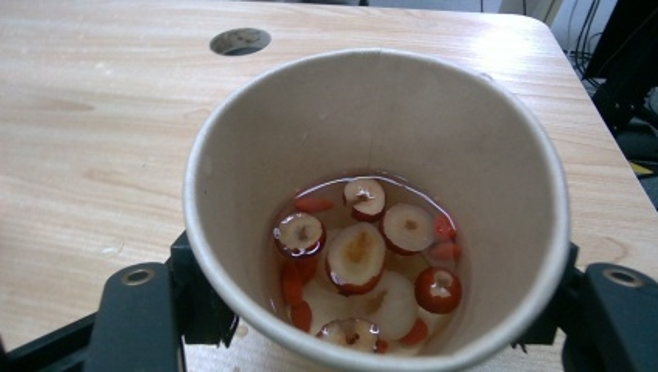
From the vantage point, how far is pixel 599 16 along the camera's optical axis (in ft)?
4.125

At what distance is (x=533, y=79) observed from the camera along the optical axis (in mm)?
228

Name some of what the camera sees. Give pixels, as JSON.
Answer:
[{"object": "cup", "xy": [373, 140]}]

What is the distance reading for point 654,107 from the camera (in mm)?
1064

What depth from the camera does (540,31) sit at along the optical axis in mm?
275

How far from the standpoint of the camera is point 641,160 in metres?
1.085

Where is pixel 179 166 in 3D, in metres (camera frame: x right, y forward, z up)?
(-0.079, 0.180, 0.010)

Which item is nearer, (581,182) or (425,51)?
(581,182)

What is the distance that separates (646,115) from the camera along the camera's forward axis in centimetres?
108.1

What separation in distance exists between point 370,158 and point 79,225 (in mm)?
136

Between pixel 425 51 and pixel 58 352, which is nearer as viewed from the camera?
pixel 58 352

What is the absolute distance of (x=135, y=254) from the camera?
0.144 metres

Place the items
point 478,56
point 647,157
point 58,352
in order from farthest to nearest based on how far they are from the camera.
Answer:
point 647,157, point 478,56, point 58,352

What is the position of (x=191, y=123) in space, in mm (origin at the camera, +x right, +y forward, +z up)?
(-83, 204, 38)

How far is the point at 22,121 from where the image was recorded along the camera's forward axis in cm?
20.9

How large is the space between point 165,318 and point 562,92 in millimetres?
255

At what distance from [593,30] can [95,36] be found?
1.656 m

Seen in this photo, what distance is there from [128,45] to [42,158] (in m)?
0.135
